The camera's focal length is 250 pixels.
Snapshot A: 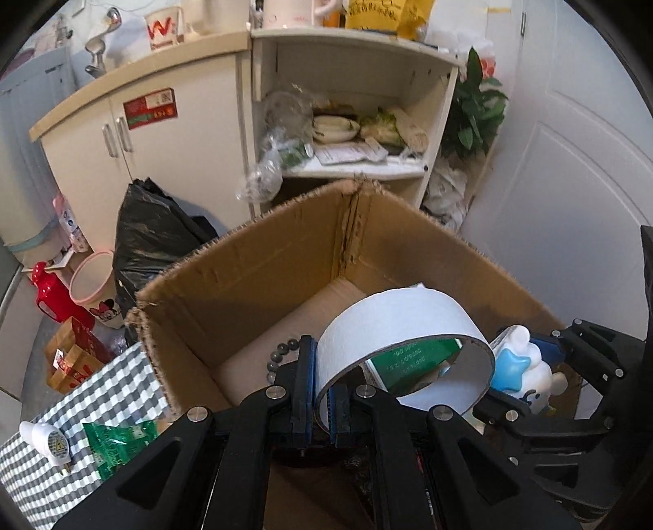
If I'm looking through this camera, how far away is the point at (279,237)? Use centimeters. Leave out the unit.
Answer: 20.1
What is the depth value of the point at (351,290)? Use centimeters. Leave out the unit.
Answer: 32.0
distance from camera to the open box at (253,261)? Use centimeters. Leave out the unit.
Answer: 19.5
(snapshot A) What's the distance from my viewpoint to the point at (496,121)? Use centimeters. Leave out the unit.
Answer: 48.9
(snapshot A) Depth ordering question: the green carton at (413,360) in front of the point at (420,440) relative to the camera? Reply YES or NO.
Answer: NO
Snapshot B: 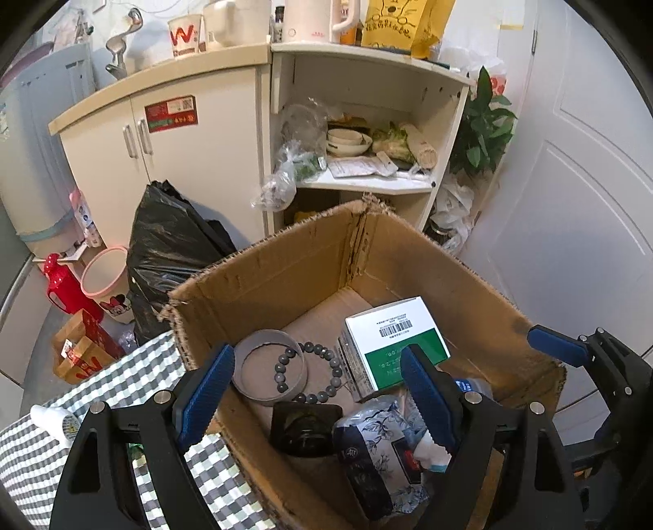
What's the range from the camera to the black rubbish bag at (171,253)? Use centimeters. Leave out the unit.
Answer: 57.9
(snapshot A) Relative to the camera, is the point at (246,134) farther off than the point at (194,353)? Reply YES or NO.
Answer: YES
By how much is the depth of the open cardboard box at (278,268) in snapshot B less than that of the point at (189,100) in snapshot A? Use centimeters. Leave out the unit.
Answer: 15.3
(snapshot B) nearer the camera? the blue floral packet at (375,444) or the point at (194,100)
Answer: blue floral packet at (375,444)
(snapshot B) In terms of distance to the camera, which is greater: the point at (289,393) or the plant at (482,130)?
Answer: plant at (482,130)
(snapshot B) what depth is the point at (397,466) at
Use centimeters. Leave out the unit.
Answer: 16.2
